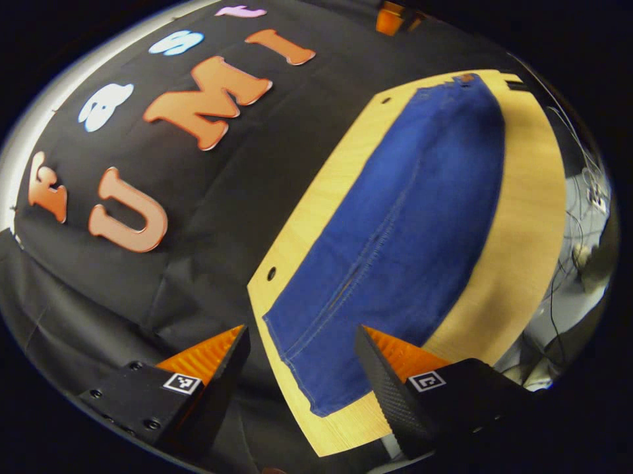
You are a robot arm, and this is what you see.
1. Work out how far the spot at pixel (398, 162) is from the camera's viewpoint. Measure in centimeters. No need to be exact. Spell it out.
forty-four centimetres
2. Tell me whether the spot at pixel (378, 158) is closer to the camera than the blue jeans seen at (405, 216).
no
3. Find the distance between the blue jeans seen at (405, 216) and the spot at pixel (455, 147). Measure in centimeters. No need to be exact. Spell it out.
twenty centimetres
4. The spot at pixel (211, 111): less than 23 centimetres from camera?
no
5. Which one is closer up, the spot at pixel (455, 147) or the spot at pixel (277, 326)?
the spot at pixel (455, 147)
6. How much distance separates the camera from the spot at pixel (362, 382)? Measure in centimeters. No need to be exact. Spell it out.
twenty-four centimetres
